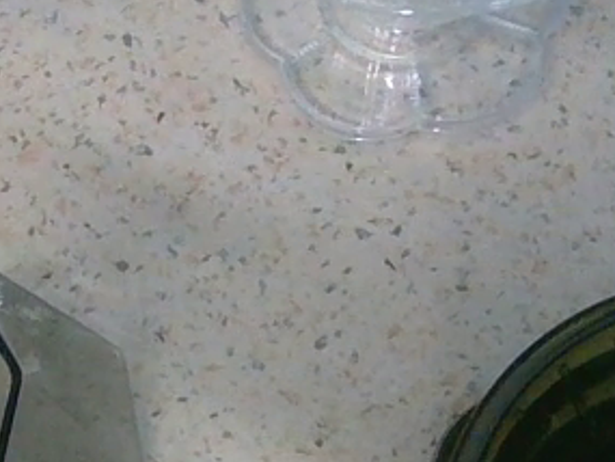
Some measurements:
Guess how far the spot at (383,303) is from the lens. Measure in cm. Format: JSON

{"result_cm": 24.3}

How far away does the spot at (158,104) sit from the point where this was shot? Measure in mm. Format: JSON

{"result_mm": 262}

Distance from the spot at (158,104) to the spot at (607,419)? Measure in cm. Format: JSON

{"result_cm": 15.6}

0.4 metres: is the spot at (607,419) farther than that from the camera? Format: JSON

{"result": false}

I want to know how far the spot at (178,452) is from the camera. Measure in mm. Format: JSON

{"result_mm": 231}

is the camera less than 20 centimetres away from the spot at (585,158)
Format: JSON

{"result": false}

